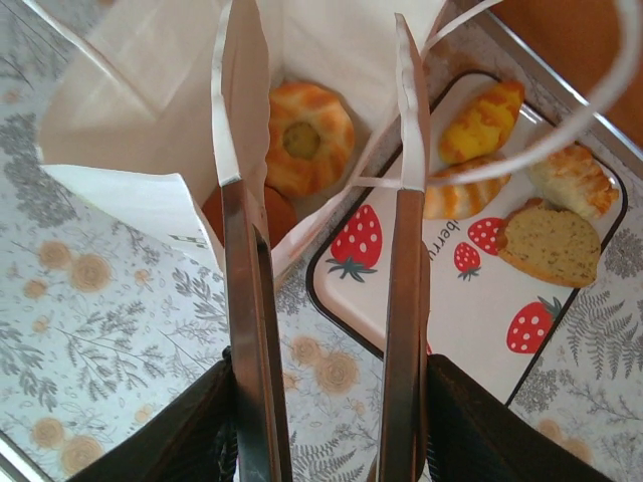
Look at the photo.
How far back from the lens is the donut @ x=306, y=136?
372 millimetres.
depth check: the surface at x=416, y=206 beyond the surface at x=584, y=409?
No.
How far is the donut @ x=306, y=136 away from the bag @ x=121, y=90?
198 millimetres.
